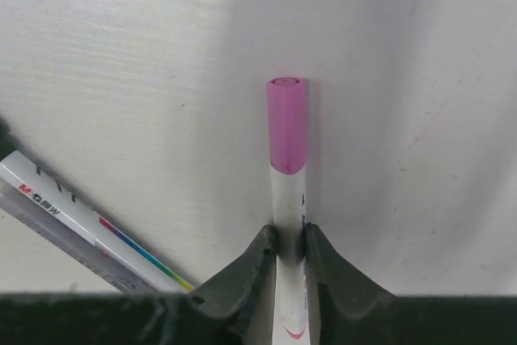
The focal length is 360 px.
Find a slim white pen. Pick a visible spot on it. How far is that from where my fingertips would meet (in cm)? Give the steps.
Where the fingertips would meet: at (291, 231), depth ≈ 14.9 cm
Slim white pen: at (286, 92), depth ≈ 11.3 cm
Forward = object depth - fingertip depth = 11.3 - 14.9 = -3.6 cm
Right of the fingertips ≈ -0.1 cm
Down from the fingertips ≈ -4.8 cm
Total distance = √(forward² + right² + down²) = √((-3.6)² + (-0.1)² + (-4.8)²) = 6.0 cm
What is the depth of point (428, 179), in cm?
14.0
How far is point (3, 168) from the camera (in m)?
0.121
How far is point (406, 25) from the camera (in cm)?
11.0
